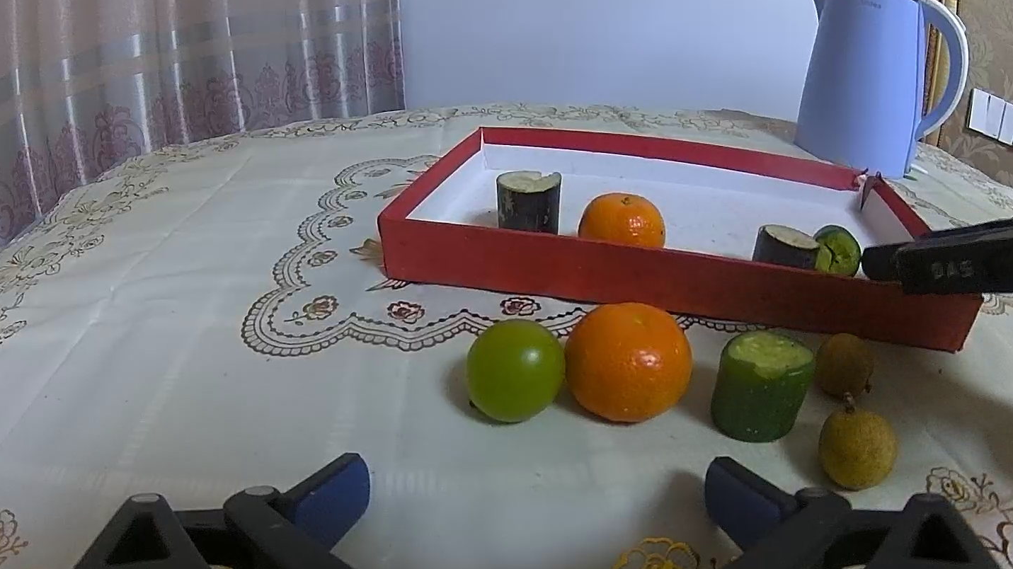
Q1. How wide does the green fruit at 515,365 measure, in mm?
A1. 32

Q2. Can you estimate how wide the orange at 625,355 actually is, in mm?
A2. 42

